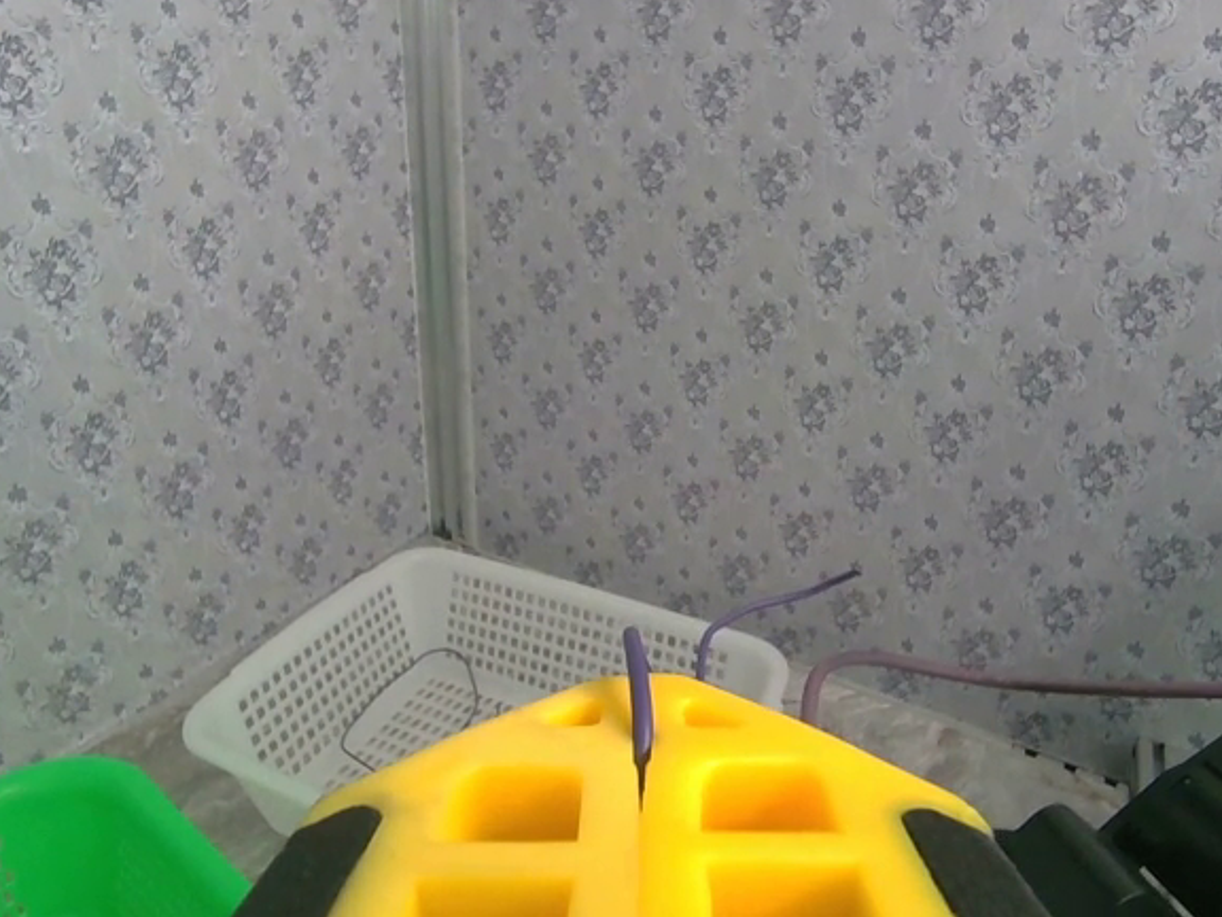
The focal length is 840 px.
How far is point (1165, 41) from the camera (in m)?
0.55
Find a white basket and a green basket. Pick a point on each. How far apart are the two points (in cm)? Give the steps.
White basket: pixel (346, 673), depth: about 65.1 cm
Green basket: pixel (62, 839), depth: about 49.5 cm
Difference in the image plane: about 13.0 cm
Depth difference = 65.1 - 49.5 = 15.6 cm
Total distance = sqrt(difference in the image plane^2 + depth difference^2) = sqrt(13.0^2 + 15.6^2) = 20.3 cm
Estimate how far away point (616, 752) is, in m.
0.07
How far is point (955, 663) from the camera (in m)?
0.76
